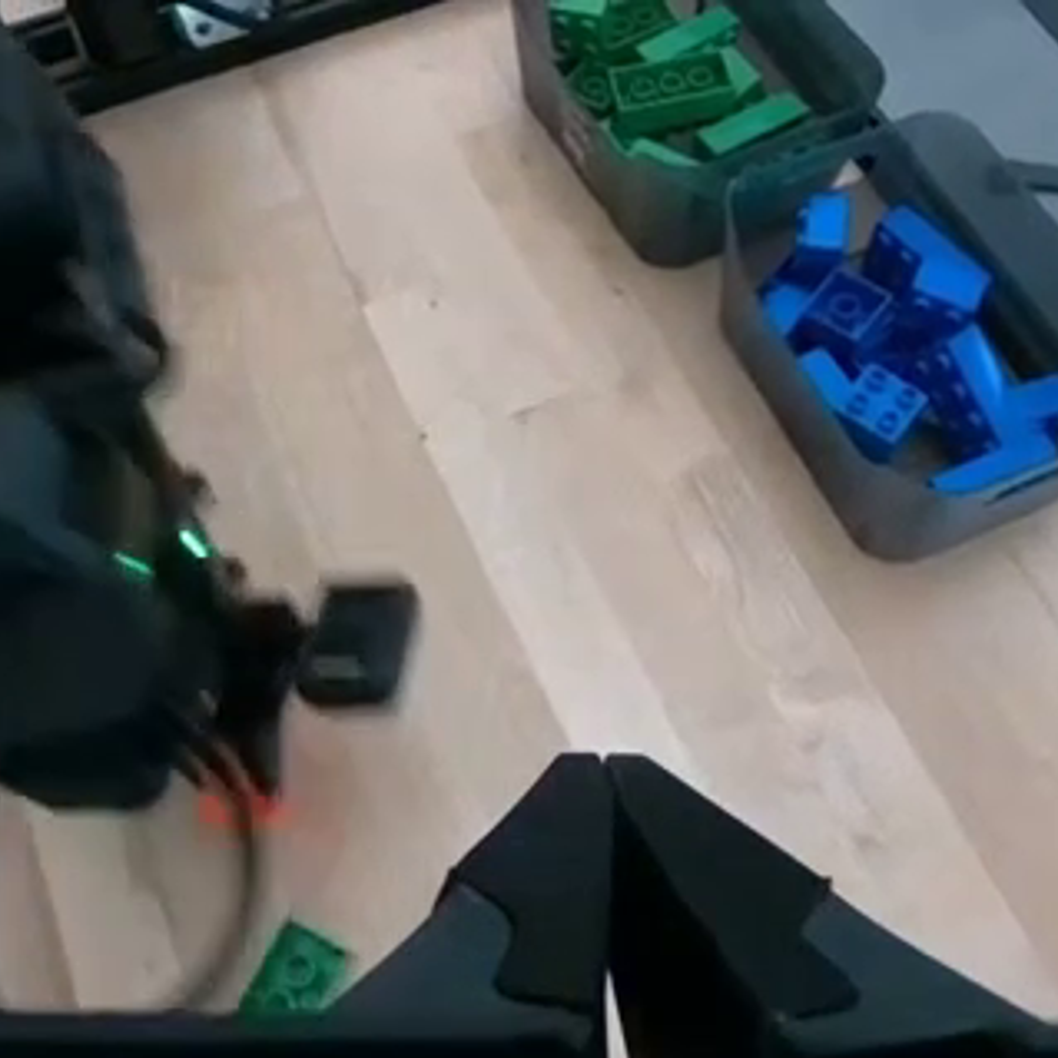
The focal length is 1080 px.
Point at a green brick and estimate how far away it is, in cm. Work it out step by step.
Location: (671, 94)
Endpoints: (618, 104), (729, 87)
Apparent size = √((729 − 618)² + (104 − 87)²) = 112 px
Real size ≈ 6.4 cm
Depth = focal length × real size ÷ apparent size = 1080 × 6.4 ÷ 112 = 61.7 cm
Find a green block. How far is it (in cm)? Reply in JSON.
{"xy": [300, 973], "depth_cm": 43.1}
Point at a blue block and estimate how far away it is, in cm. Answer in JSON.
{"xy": [1023, 452], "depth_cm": 50.4}
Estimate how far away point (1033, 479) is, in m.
0.475
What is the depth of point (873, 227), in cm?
57.6
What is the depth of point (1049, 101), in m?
1.771
